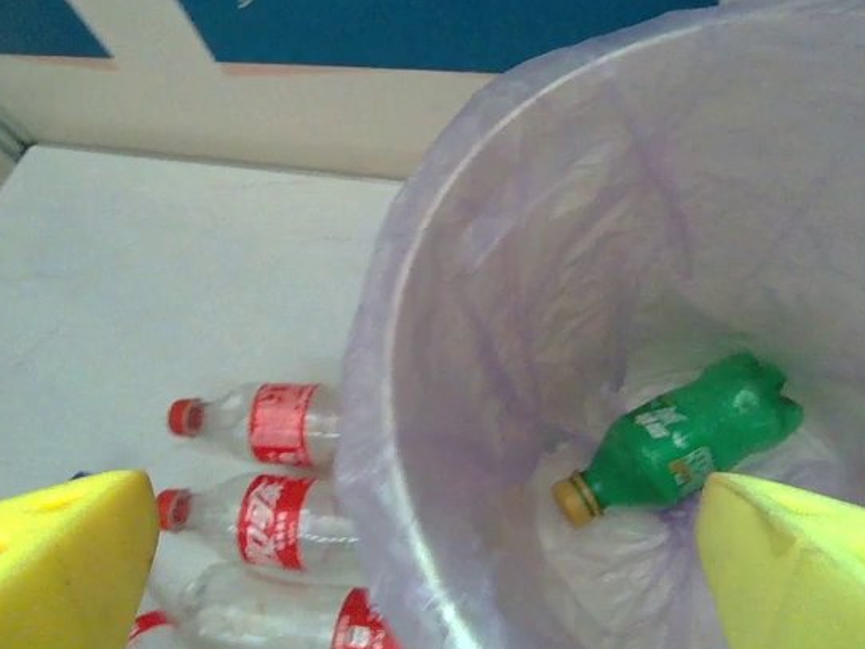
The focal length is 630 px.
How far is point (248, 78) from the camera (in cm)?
57.9
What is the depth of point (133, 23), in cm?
56.1
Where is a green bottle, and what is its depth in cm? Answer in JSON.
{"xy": [677, 447], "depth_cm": 37.3}
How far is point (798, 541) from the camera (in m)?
0.070
